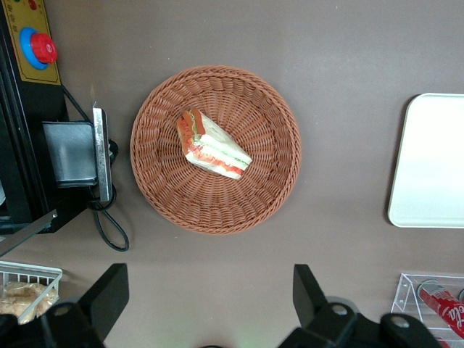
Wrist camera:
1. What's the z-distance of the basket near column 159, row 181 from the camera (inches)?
The distance between the lens and the basket near column 159, row 181 is 20.6 in.
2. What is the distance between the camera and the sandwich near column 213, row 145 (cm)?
In camera coordinates, the sandwich near column 213, row 145 has a depth of 41.3 cm.
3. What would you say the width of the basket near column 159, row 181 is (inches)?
The width across the basket near column 159, row 181 works out to 11.5 in.
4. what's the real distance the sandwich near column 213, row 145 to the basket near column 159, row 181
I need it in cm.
Taking depth into account, the sandwich near column 213, row 145 and the basket near column 159, row 181 are 16.5 cm apart.
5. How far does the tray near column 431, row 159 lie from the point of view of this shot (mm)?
From where the picture was taken, the tray near column 431, row 159 is about 546 mm away.
